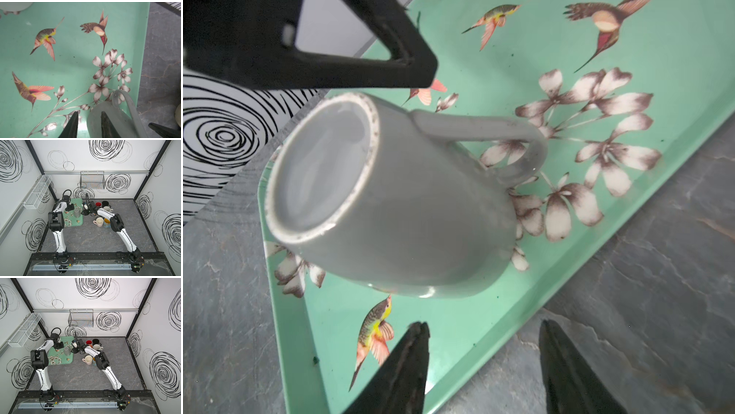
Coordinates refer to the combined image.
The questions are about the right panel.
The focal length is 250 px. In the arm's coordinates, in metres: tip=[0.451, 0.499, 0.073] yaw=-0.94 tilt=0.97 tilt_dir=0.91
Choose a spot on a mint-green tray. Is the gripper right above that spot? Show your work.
Mint-green tray: pixel (691, 43)
Spot straight below the gripper: (513, 328)
Offset right in the image ≈ 0.125 m
Offset up in the image ≈ 0.147 m
Image right, in the arm's axes = (cos(yaw), sin(yaw)) = (cos(-0.94), sin(-0.94)) = (0.590, -0.808)
Image up, in the arm's axes = (-sin(yaw), cos(yaw)) = (0.808, 0.590)
Move = offset right * image right + offset up * image up = 0.125 * (0.590, -0.808) + 0.147 * (0.808, 0.590) = (0.193, -0.014) m
Target = tip + move = (0.451, 0.499) + (0.193, -0.014) = (0.644, 0.485) m
Distance to move = sqrt(0.193^2 + (-0.014)^2) = 0.194 m
Lined up (within 0.02 m)? 0.194 >= 0.02, so no
